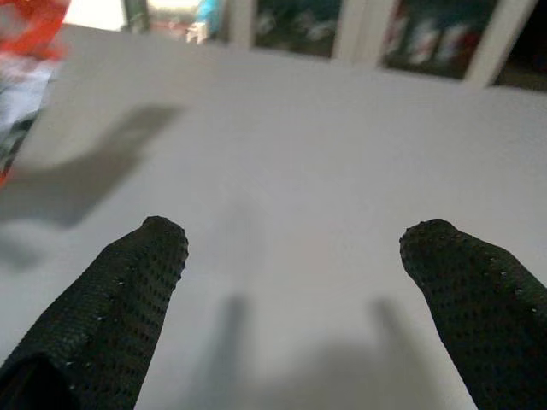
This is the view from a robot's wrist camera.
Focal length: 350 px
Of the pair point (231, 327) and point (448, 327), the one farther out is point (231, 327).
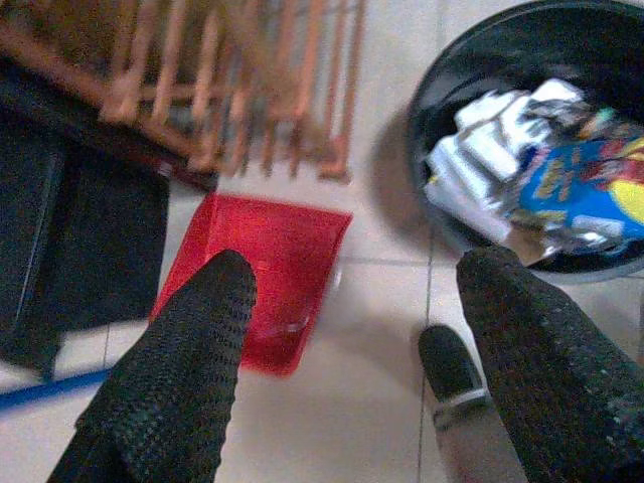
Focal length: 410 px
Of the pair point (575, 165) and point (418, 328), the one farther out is point (418, 328).
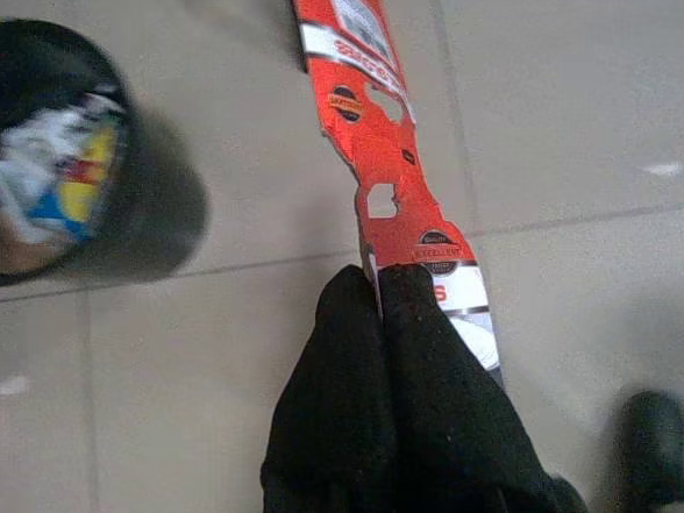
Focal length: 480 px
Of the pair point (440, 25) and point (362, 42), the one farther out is point (440, 25).
